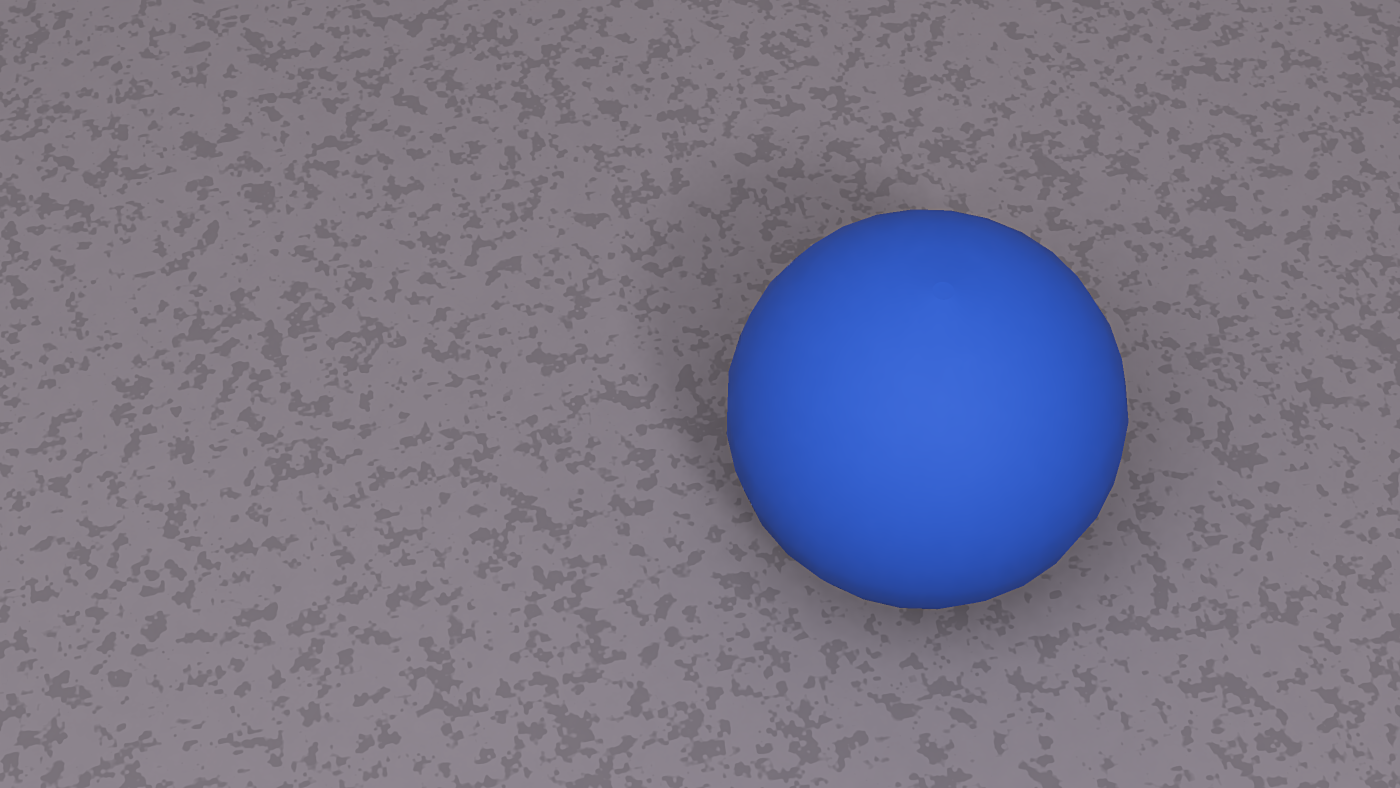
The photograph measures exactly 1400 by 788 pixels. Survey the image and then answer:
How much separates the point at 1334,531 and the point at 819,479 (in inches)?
3.61

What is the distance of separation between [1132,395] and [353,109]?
0.140 metres

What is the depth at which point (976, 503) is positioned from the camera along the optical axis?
31.5cm

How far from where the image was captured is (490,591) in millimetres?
356

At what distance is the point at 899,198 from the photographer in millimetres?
398

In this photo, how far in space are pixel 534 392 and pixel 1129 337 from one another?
95 mm

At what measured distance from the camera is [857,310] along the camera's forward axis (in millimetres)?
318

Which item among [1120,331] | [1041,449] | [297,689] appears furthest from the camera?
[1120,331]

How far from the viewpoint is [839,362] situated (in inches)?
12.45

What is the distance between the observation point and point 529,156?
40.2cm

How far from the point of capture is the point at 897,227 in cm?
32.8

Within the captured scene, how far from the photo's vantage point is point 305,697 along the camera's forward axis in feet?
1.135

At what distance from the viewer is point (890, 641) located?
0.352 metres

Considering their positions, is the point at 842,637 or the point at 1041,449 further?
the point at 842,637

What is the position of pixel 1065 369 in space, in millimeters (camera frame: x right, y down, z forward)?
(49, -3, 318)

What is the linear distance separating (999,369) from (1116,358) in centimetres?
2.5

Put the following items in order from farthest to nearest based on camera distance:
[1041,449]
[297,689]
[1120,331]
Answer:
[1120,331] > [297,689] > [1041,449]

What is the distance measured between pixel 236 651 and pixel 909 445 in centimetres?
10.7

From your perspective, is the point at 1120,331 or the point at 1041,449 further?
the point at 1120,331

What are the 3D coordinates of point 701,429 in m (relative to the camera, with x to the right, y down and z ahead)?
(0.000, 0.006, 0.372)

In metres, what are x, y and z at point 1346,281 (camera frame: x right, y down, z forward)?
(0.105, -0.018, 0.389)

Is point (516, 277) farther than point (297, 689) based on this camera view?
Yes

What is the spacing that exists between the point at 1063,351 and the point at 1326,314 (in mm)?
85
